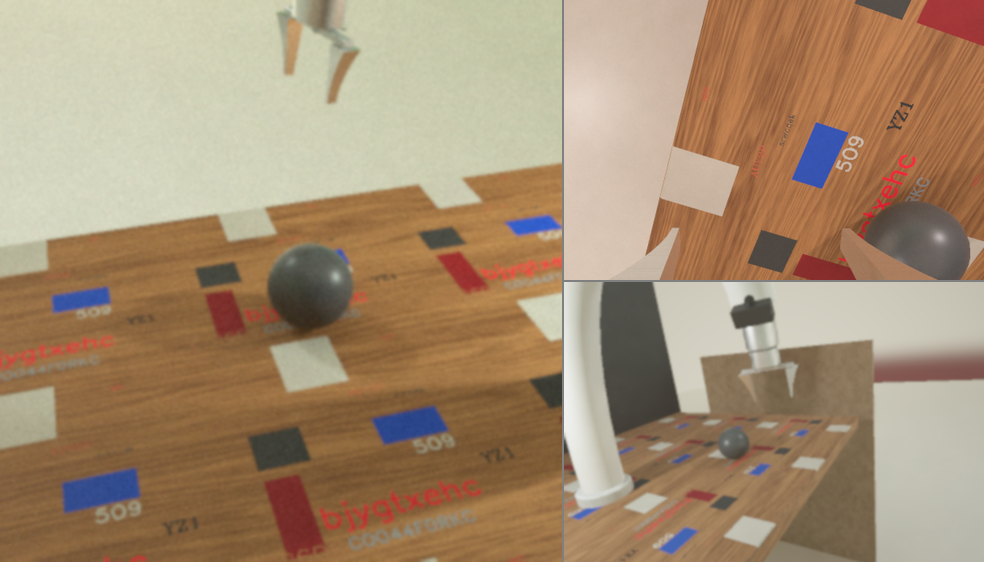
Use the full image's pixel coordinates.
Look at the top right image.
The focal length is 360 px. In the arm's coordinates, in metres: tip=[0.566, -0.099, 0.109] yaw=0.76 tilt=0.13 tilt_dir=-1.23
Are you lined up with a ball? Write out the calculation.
Ball: at (922, 239)
Going straight down, the gripper lands at: (756, 131)
Gap right in the picture ≈ 0.105 m
Gap up in the picture ≈ -0.051 m
Picture right, in the arm's axes = (cos(yaw), sin(yaw)) = (cos(0.76), sin(0.76)) = (0.725, 0.689)
Picture up, in the arm's axes = (-sin(yaw), cos(yaw)) = (-0.689, 0.725)
Move = gap right × picture right + gap up × picture up = 0.105 × (0.725, 0.689) + (-0.051) × (-0.689, 0.725) = (0.111, 0.035) m
Target = tip + move = (0.566, -0.099) + (0.111, 0.035) = (0.677, -0.064) m
Length of the move = √(0.111² + 0.035²) = 0.116 m
Lined up (within 0.02 m)? 0.116 ≥ 0.02, so no
